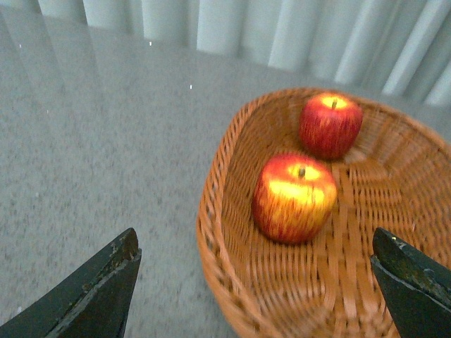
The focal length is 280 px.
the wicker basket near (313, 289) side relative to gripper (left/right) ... right
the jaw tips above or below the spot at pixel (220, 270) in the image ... above
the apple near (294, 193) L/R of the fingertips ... right
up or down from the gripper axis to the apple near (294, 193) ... down
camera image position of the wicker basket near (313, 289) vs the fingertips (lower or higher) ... lower
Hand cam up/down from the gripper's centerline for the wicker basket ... down
